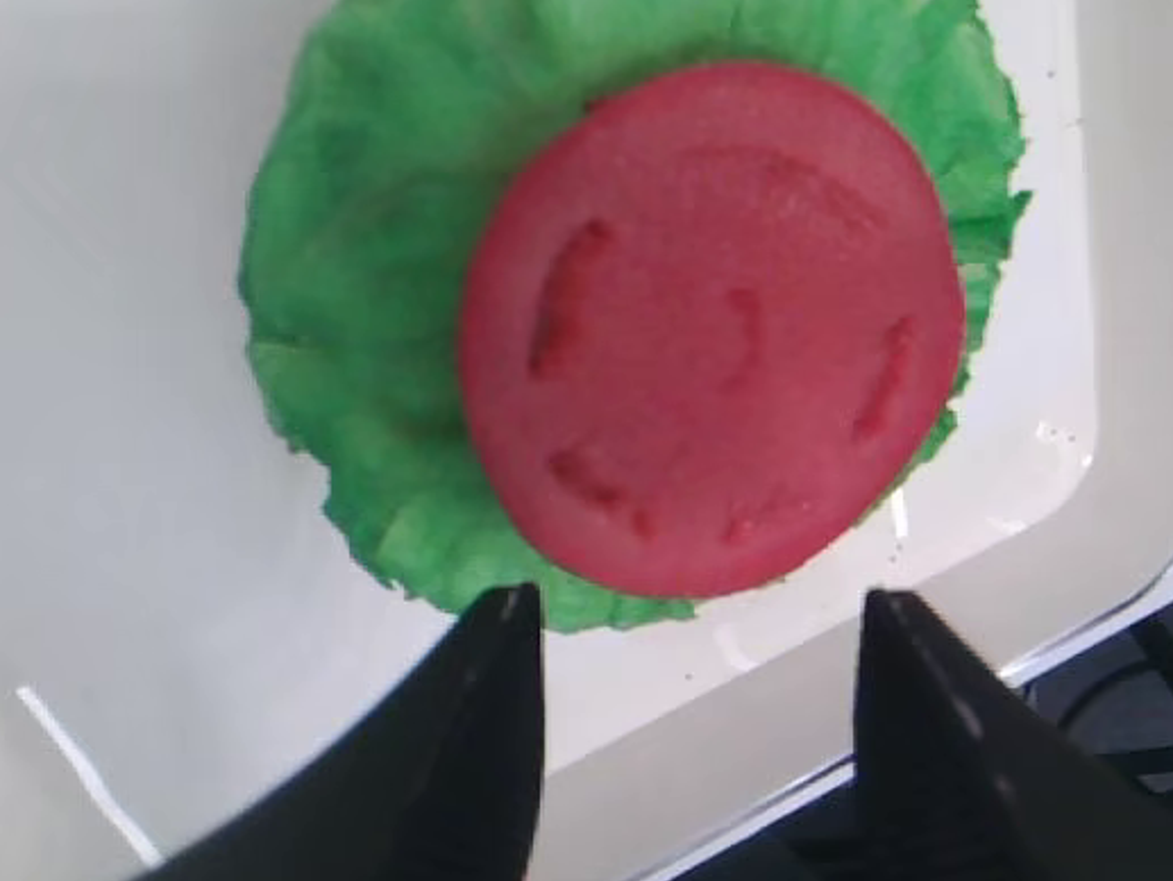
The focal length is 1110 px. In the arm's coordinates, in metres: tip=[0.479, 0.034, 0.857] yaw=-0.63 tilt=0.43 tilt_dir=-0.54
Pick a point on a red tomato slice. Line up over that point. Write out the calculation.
Red tomato slice: pixel (715, 325)
Going straight down, the gripper lands at: (575, 482)
Gap right in the picture ≈ 0.020 m
Gap up in the picture ≈ 0.021 m
Picture right, in the arm's axes = (cos(yaw), sin(yaw)) = (cos(-0.63), sin(-0.63)) = (0.808, -0.589)
Picture up, in the arm's axes = (-sin(yaw), cos(yaw)) = (0.589, 0.808)
Move = gap right * picture right + gap up * picture up = 0.020 * (0.808, -0.589) + 0.021 * (0.589, 0.808) = (0.029, 0.005) m
New position = tip + move = (0.479, 0.034) + (0.029, 0.005) = (0.508, 0.039) m
Distance to move = sqrt(0.029^2 + 0.005^2) = 0.029 m
Lined up before the move (within 0.02 m)? 0.029 >= 0.02, so no
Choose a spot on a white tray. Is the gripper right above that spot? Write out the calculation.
White tray: pixel (148, 337)
Going straight down, the gripper lands at: (575, 482)
Gap right in the picture ≈ -0.052 m
Gap up in the picture ≈ 0.020 m
Picture right, in the arm's axes = (cos(yaw), sin(yaw)) = (cos(-0.63), sin(-0.63)) = (0.808, -0.589)
Picture up, in the arm's axes = (-sin(yaw), cos(yaw)) = (0.589, 0.808)
Move = gap right * picture right + gap up * picture up = -0.052 * (0.808, -0.589) + 0.020 * (0.589, 0.808) = (-0.030, 0.047) m
New position = tip + move = (0.479, 0.034) + (-0.030, 0.047) = (0.449, 0.081) m
Distance to move = sqrt((-0.030)^2 + 0.047^2) = 0.056 m
Lined up (within 0.02 m)? 0.056 >= 0.02, so no
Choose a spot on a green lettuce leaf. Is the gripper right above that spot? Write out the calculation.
Green lettuce leaf: pixel (398, 180)
Going straight down, the gripper lands at: (575, 482)
Gap right in the picture ≈ -0.019 m
Gap up in the picture ≈ 0.043 m
Picture right, in the arm's axes = (cos(yaw), sin(yaw)) = (cos(-0.63), sin(-0.63)) = (0.808, -0.589)
Picture up, in the arm's axes = (-sin(yaw), cos(yaw)) = (0.589, 0.808)
Move = gap right * picture right + gap up * picture up = -0.019 * (0.808, -0.589) + 0.043 * (0.589, 0.808) = (0.010, 0.046) m
New position = tip + move = (0.479, 0.034) + (0.010, 0.046) = (0.489, 0.080) m
Distance to move = sqrt(0.010^2 + 0.046^2) = 0.047 m
Lined up (within 0.02 m)? 0.047 >= 0.02, so no
